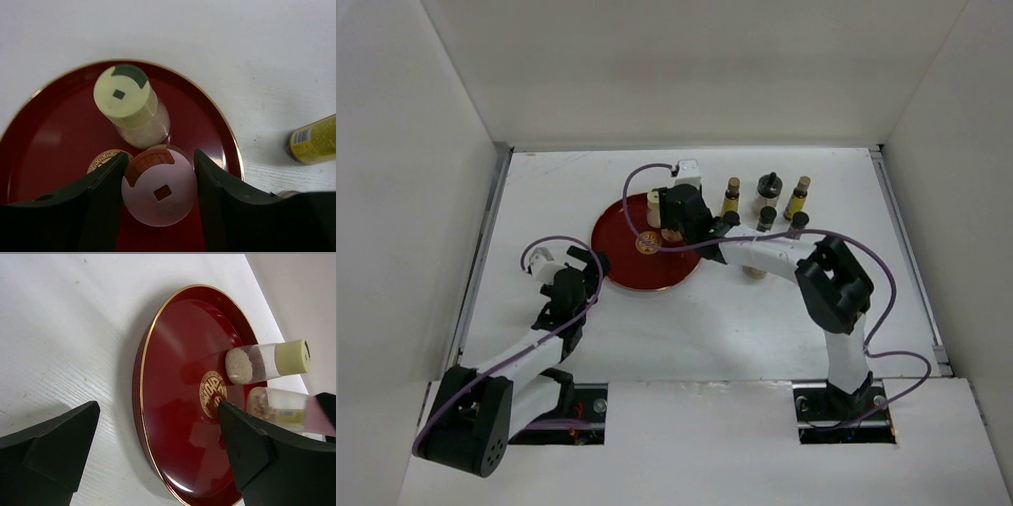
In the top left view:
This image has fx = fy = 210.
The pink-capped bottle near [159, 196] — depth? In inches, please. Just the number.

4.6

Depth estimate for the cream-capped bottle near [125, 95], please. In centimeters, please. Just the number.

17.0

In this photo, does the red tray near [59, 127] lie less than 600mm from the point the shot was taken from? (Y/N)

Y

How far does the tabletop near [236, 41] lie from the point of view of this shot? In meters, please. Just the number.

0.299

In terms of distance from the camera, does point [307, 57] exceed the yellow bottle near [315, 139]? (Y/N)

Y

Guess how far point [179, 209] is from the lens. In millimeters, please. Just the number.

118

